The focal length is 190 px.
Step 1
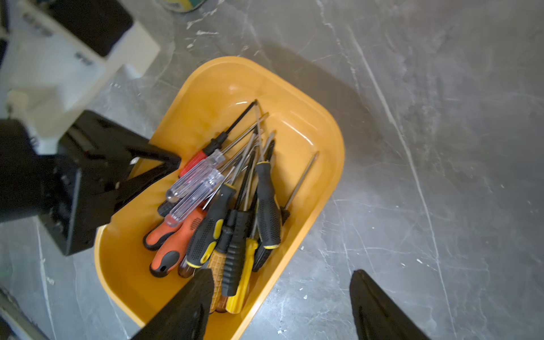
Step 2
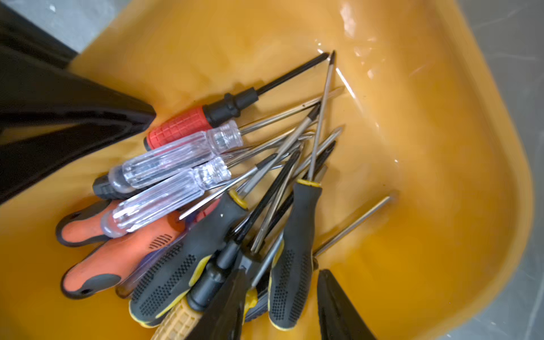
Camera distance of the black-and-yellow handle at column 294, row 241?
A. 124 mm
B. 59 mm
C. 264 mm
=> A.
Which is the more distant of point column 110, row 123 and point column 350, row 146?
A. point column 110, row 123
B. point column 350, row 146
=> B.
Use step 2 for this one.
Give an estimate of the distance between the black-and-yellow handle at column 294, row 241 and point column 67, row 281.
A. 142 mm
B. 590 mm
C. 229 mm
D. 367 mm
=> A.
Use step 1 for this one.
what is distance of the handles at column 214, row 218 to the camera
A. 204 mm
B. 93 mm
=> A.
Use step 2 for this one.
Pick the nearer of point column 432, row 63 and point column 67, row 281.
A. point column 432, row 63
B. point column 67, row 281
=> A.
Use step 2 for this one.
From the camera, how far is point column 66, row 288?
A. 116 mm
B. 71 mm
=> A.
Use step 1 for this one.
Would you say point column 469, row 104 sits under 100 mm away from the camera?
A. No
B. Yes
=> A.
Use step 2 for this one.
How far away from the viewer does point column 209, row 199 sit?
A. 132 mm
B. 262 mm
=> A.
